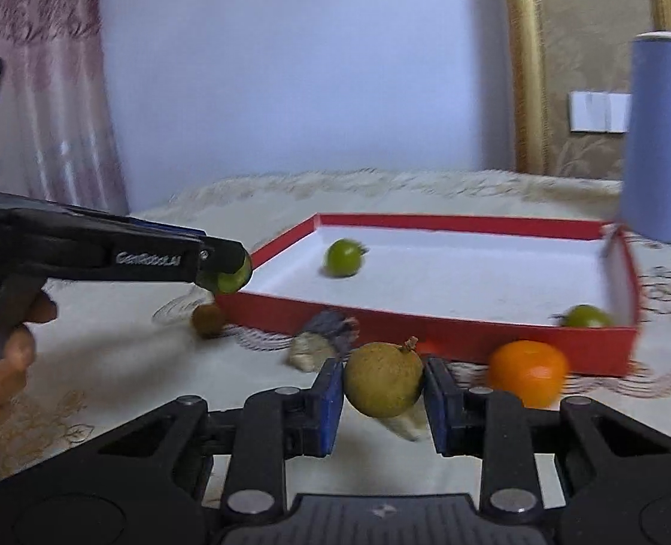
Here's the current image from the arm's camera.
the orange at (x=529, y=373) depth estimate (mm): 209
d_depth(the spot at (x=376, y=209), the dark log-ish chunk at (x=327, y=337)) (mm): 334
deeper object, the brownish longan at (x=382, y=379) vs the spot at (x=262, y=82): spot at (x=262, y=82)
the spot at (x=426, y=72) or the spot at (x=342, y=265) farther away: spot at (x=426, y=72)
